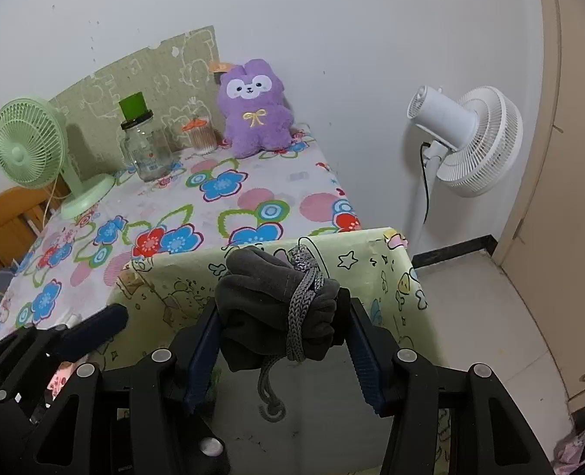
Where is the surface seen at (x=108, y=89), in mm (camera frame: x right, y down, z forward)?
(-445, -361, 460)

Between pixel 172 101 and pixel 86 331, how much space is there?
58.4cm

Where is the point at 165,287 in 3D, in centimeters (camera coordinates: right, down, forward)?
(-9.6, 3.9, 18.4)

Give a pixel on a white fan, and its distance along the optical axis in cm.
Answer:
[466, 144], 47.9 cm

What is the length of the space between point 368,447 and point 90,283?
1.282 ft

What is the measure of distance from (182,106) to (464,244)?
123.7 centimetres

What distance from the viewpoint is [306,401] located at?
0.558 ft

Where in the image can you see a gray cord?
(301, 311)

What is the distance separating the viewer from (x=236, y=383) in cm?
18.7

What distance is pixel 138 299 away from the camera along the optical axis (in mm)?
170

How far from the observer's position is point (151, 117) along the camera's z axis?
0.435 m

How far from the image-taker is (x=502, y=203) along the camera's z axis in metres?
0.908

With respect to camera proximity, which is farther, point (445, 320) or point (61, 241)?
point (445, 320)

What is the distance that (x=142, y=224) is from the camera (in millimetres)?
386

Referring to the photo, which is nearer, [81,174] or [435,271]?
[81,174]

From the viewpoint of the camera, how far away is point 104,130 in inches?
20.69

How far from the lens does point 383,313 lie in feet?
0.548

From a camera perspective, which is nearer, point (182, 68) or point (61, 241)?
point (61, 241)

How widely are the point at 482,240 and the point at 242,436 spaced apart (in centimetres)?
132.9
